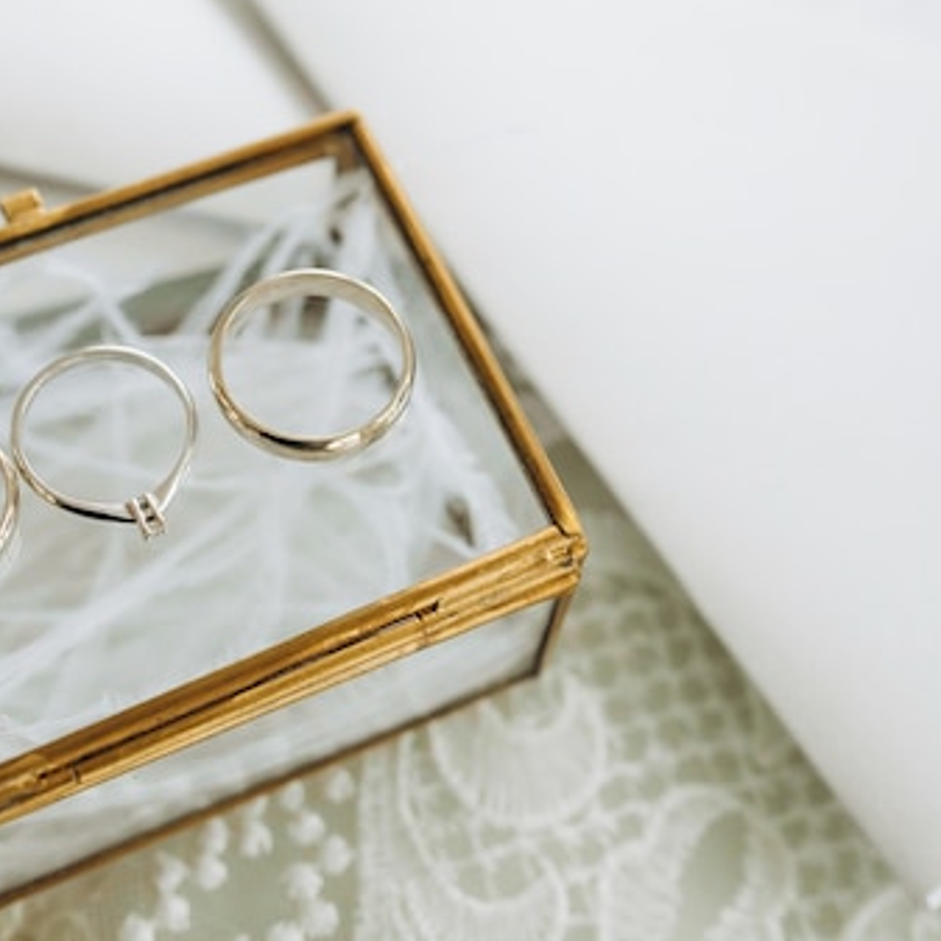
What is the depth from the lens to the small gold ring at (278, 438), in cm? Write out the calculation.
Edge pixels: (207, 364), (417, 364)
Physical span parallel to the image plane ≈ 2.2 cm
Span in pixels = 417 - 207 = 210 px
Focal length ≈ 1810 px
Depth = focal length · physical span / span in pixels = 1810 · 2.2 / 210 = 19.0 cm
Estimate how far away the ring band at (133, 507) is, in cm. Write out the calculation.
Edge pixels: (15, 402), (191, 461)
Physical span parallel to the image plane ≈ 2.0 cm
Span in pixels = √((191 - 15)² + (461 - 402)²) = 186 px
Depth = focal length · physical span / span in pixels = 1810 · 2.0 / 186 = 19.5 cm
